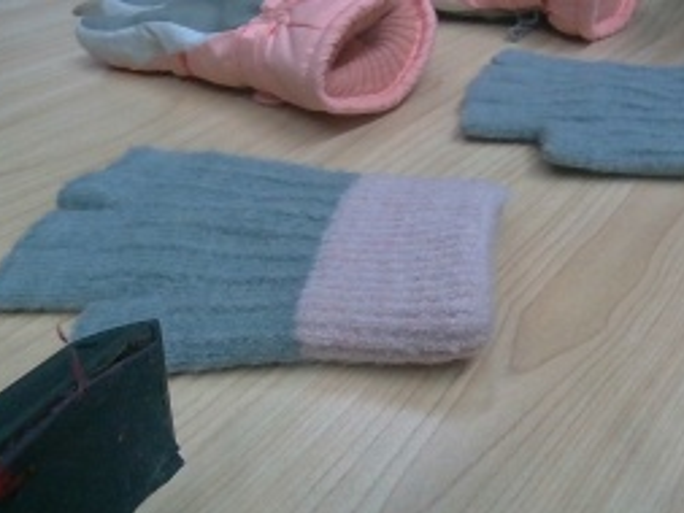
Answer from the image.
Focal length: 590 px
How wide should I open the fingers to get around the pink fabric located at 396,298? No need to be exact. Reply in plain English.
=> Something like 2in.
